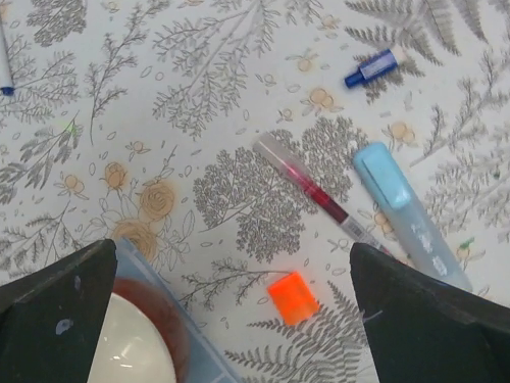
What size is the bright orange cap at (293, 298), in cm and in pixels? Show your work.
Physical span ≈ 3.2 cm
Opposite edges: (282, 279), (305, 319)
Apparent span = √((305 − 282)² + (319 − 279)²) = 46 px
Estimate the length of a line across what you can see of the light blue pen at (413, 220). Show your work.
Physical span ≈ 2.3 cm
Opposite edges: (396, 232), (426, 213)
Apparent span = √((426 − 396)² + (232 − 213)²) = 36 px
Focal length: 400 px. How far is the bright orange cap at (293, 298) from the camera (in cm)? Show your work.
Distance = focal length × physical span ÷ apparent span = 400 × 3.2 ÷ 46 = 27.8 cm
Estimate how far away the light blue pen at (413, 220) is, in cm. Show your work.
Distance = focal length × physical span ÷ apparent span = 400 × 2.3 ÷ 36 = 25.6 cm
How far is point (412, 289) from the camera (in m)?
0.097
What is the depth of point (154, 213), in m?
0.308
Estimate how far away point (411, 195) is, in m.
0.259
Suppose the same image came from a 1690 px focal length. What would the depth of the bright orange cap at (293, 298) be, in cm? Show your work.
Distance = focal length × physical span ÷ apparent span = 1690 × 3.2 ÷ 46 = 117.6 cm
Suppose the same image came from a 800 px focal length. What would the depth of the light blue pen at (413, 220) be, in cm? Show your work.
Distance = focal length × physical span ÷ apparent span = 800 × 2.3 ÷ 36 = 51.1 cm
